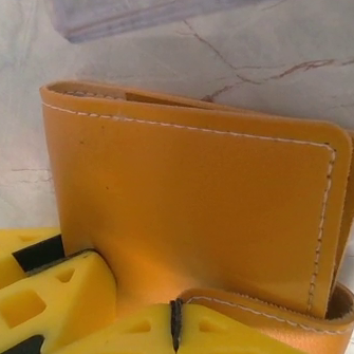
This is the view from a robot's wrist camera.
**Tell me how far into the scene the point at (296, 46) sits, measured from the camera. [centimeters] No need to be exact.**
Around 8 cm.

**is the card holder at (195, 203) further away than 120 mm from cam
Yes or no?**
no

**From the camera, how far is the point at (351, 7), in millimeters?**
Around 77 mm.

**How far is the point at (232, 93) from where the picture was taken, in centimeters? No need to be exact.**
I'd estimate 9 cm.

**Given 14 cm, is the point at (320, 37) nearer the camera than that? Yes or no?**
yes

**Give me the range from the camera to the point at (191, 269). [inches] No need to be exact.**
The depth is 4 in.

